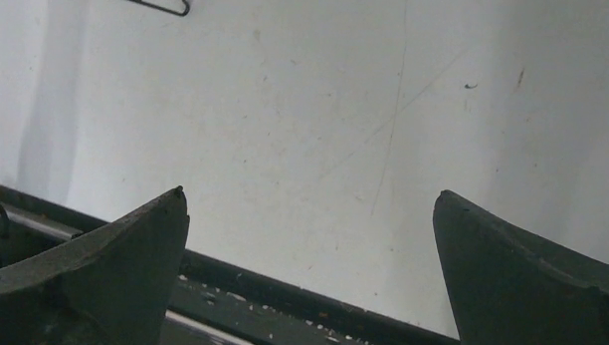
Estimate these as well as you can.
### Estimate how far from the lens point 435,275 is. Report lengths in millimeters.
440 millimeters

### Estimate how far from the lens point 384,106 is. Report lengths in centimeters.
44.4 centimeters

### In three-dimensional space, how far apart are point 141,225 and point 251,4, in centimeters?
42.4 centimeters

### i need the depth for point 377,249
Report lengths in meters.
0.457 meters

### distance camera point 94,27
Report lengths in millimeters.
552 millimeters

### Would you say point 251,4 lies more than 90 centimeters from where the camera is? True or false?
false

